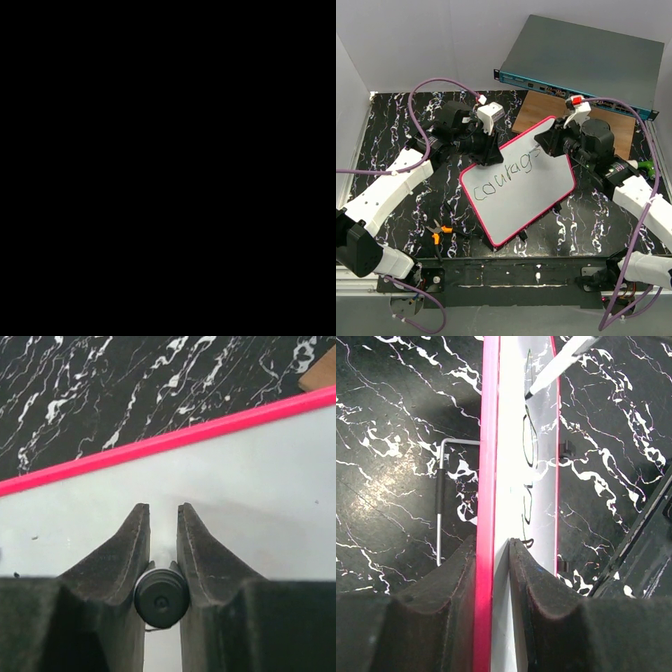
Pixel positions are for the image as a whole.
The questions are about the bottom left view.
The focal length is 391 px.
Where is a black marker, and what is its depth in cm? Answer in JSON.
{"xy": [162, 597], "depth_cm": 9.7}
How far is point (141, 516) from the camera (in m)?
0.13
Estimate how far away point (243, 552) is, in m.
0.19
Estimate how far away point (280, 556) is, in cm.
18.6
